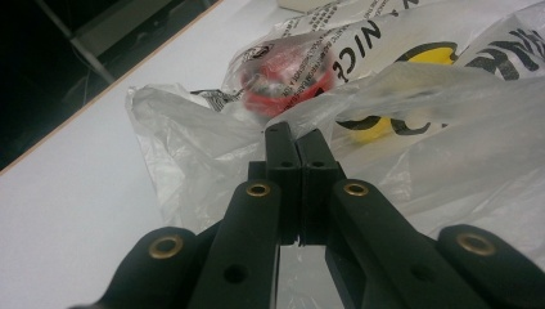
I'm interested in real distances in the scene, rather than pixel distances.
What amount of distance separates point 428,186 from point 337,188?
131mm

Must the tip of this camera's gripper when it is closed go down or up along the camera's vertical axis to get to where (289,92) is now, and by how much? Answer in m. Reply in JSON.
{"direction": "up", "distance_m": 0.041}

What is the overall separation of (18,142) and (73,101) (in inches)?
14.67

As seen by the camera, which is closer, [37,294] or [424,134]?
[424,134]

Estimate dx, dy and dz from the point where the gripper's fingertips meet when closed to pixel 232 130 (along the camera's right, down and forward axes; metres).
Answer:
(-0.035, -0.017, 0.064)

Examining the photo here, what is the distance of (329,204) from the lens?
0.077 metres

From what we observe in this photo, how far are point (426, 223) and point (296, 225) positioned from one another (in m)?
0.122

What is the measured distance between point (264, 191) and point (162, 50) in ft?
1.359

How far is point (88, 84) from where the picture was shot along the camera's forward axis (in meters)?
1.754

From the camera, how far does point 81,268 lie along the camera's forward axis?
230mm

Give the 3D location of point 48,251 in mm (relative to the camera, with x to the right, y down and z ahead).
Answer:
(-203, 88, 251)

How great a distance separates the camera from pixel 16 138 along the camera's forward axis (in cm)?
146.9

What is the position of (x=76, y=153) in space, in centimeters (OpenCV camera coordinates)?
(-23.1, -0.1, 32.6)

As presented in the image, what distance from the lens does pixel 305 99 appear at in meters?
0.174

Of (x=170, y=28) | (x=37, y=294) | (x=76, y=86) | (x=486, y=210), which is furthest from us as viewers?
(x=170, y=28)

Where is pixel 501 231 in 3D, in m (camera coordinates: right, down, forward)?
(0.131, 0.044, 0.159)

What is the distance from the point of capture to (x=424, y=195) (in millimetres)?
177

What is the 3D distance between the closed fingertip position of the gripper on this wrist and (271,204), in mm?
43

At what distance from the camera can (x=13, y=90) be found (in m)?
1.408

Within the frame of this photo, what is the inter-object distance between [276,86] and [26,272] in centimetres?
27.1

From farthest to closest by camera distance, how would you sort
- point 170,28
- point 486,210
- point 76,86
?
point 170,28
point 76,86
point 486,210

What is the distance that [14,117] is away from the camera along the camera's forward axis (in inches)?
56.75

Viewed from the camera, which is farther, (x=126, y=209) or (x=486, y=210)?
(x=126, y=209)

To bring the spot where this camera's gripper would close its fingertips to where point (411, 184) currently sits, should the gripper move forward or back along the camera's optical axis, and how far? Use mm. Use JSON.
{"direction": "forward", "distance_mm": 69}

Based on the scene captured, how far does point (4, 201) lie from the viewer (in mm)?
309

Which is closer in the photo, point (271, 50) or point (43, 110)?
point (271, 50)

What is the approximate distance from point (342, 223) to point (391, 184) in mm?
131
